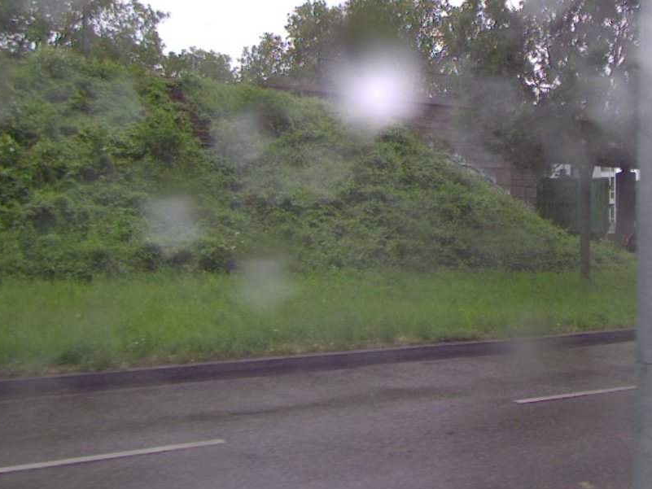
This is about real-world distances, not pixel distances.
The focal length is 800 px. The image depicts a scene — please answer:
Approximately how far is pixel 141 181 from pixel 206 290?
20.7ft

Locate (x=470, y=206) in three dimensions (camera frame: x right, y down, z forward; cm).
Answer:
(429, -110, 2357)

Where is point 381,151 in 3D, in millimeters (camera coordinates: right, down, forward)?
(1702, -2712, 24217)

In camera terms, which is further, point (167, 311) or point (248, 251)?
point (248, 251)

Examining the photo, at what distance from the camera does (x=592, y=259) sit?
70.4ft

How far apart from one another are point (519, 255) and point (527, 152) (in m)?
2.77

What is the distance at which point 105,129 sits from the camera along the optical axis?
21.0m

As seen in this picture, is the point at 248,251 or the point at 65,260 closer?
the point at 65,260

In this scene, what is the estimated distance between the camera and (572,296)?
46.2ft

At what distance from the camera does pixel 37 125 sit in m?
20.0

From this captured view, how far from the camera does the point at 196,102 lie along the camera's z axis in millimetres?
24520

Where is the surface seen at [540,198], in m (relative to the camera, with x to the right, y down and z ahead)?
(10.30, -2.10, 37.93)

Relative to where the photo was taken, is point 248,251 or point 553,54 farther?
point 553,54

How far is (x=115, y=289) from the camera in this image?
45.6ft

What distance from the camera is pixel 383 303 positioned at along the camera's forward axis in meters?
12.9

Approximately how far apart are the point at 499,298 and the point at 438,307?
10.2ft

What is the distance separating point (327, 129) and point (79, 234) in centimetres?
1031

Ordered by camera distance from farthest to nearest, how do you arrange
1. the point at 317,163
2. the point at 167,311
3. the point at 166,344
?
the point at 317,163 → the point at 167,311 → the point at 166,344

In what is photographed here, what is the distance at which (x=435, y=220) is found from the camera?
2222cm

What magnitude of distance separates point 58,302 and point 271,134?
11912mm

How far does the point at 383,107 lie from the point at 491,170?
5.78 m

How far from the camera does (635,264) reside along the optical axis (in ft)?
8.85

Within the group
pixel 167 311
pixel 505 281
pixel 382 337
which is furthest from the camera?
pixel 505 281
